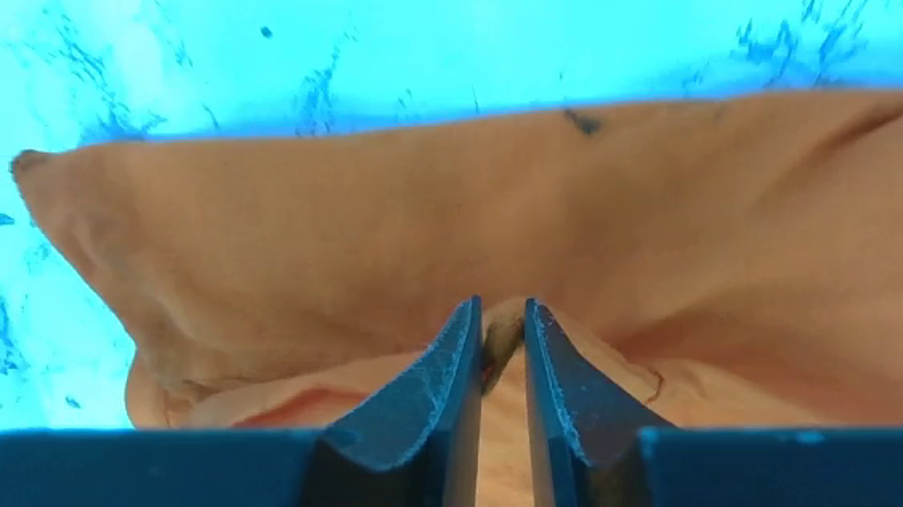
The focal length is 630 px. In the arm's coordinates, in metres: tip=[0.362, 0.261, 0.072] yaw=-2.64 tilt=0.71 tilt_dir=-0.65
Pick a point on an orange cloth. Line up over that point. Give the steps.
Orange cloth: at (804, 257)
Going straight down, the gripper lands at: (556, 263)
Offset right in the picture: about 0.069 m
Offset up in the picture: about 0.008 m
Picture right, in the arm's axes = (cos(yaw), sin(yaw)) = (cos(-2.64), sin(-2.64)) = (-0.877, -0.481)
Picture up, in the arm's axes = (-sin(yaw), cos(yaw)) = (0.481, -0.877)
Move = offset right * picture right + offset up * picture up = 0.069 * (-0.877, -0.481) + 0.008 * (0.481, -0.877) = (-0.057, -0.040) m
Target = tip + move = (0.362, 0.261) + (-0.057, -0.040) = (0.305, 0.221) m
Length of the move = sqrt((-0.057)^2 + (-0.040)^2) = 0.070 m
Lined up before the move (within 0.02 m)? 0.070 >= 0.02, so no
